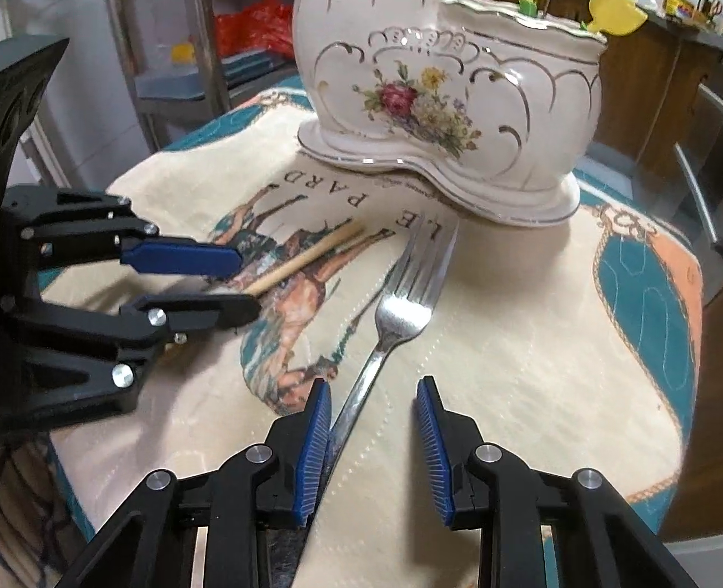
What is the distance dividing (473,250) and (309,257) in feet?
0.276

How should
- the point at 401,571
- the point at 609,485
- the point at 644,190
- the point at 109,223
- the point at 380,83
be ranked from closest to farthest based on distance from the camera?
1. the point at 609,485
2. the point at 401,571
3. the point at 109,223
4. the point at 380,83
5. the point at 644,190

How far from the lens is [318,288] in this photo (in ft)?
0.518

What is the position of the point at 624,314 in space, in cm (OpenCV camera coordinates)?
(13.8, 0.9, 14.1)

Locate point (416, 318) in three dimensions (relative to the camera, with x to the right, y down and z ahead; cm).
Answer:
(2.4, 1.1, 14.7)

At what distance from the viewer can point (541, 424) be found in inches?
4.48

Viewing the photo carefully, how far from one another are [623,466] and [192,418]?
0.587ft

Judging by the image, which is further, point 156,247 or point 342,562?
point 156,247

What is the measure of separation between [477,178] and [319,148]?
98 mm

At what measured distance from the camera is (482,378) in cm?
12.8

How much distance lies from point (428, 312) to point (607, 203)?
0.170m

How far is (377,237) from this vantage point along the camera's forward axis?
17.8cm

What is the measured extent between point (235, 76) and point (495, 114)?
0.523 metres

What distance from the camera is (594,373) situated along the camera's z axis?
0.407 feet

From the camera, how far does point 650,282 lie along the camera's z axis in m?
0.153

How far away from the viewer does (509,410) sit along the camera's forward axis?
11.9 cm

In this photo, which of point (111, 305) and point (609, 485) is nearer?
point (609, 485)

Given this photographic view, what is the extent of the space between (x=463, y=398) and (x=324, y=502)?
0.065 meters

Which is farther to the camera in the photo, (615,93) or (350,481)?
(615,93)

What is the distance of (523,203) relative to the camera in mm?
155

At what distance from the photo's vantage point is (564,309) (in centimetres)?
14.6

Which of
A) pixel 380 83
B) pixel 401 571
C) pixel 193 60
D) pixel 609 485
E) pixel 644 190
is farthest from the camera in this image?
pixel 644 190

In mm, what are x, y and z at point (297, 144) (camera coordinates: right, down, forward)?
(-49, -113, 239)
